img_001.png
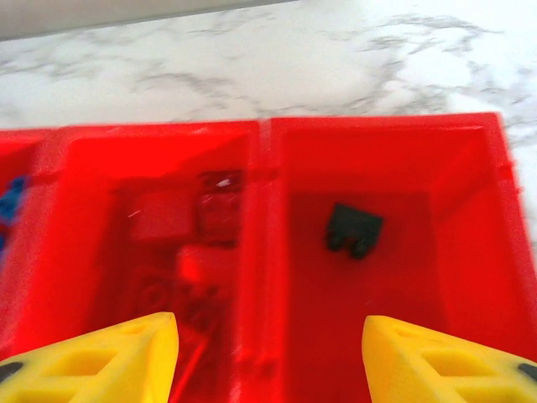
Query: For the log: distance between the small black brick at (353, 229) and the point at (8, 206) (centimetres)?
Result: Estimated: 22.7cm.
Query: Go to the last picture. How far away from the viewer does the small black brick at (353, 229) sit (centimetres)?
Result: Around 20.0cm.
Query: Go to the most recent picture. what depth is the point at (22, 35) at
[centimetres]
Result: Approximately 35.5cm.
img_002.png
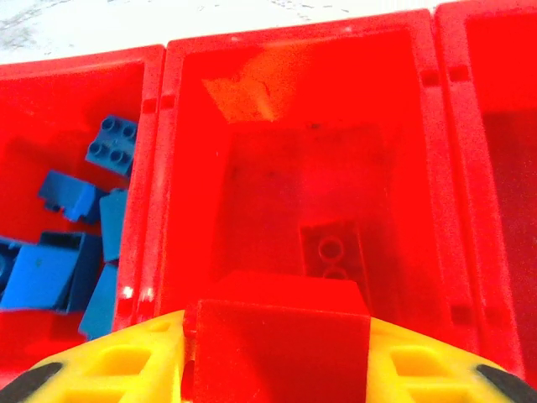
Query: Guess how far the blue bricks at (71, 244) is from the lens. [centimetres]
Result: That's 20.3cm.
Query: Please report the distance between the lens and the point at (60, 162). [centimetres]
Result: 22.5cm.
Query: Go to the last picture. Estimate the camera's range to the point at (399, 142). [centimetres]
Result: It's about 16.8cm away.
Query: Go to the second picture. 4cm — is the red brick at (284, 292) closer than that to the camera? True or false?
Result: false
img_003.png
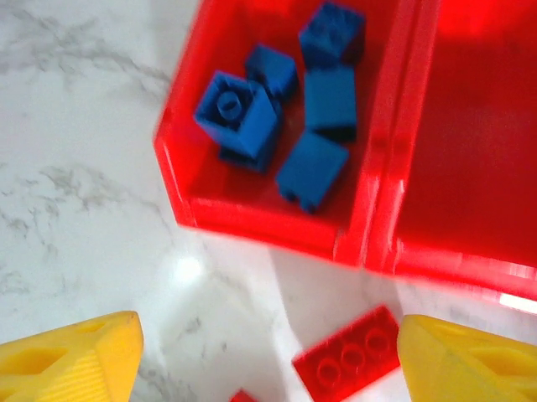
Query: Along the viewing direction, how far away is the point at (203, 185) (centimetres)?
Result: 22.0cm, roughly.
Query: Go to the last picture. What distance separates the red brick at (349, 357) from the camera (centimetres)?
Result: It's 18.5cm away.
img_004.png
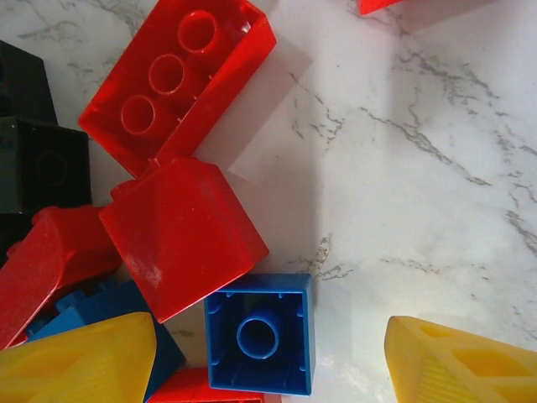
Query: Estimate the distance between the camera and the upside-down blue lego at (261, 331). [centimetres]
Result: The camera is 10.8cm from the upside-down blue lego at (261, 331).
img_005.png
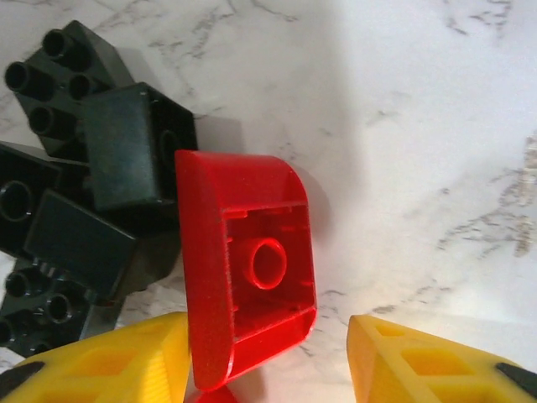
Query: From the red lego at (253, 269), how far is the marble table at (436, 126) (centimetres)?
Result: Just about 7.0cm.
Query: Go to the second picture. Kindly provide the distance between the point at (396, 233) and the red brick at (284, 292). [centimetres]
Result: That's roughly 12.1cm.
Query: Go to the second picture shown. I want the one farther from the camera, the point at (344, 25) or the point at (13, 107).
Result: The point at (13, 107) sits farther back.
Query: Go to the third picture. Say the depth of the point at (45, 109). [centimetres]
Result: 31.4cm.
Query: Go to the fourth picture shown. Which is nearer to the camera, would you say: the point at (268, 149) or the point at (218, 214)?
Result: The point at (218, 214), it seems.
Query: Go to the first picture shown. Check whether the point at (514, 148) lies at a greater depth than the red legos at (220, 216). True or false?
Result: true
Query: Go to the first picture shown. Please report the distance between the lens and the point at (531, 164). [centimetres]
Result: Around 23.6cm.
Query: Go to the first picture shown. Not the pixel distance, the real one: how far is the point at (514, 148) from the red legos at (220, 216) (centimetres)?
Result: Roughly 22.1cm in a straight line.
